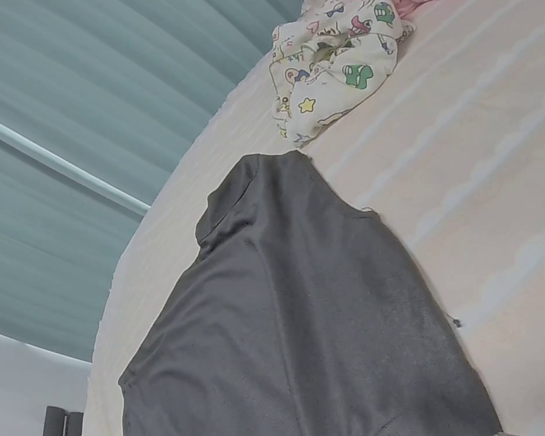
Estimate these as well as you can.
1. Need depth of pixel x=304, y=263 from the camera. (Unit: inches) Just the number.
11.2
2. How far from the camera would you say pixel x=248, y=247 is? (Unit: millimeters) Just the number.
390
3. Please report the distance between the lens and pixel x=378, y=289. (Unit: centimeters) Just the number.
19.4
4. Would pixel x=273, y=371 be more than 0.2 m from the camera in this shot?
yep
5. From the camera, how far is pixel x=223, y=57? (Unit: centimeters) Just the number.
154.5
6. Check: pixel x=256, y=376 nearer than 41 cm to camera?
yep
